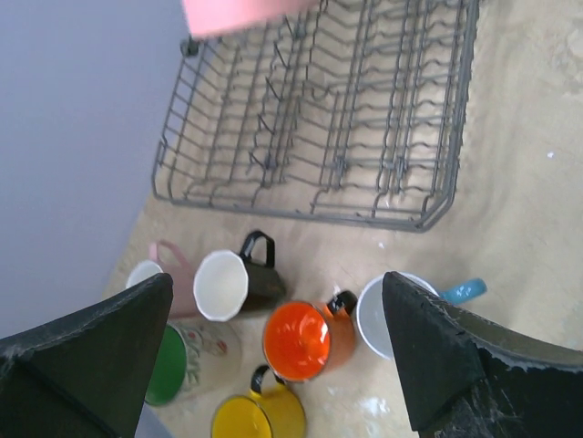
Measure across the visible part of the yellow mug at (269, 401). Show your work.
Actual size: about 9.8 cm
Opposite edges: (223, 401), (299, 401)
Size in the image = 299 - 223 = 76 px
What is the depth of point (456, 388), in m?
0.08
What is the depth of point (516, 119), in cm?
41.0
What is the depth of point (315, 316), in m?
0.47
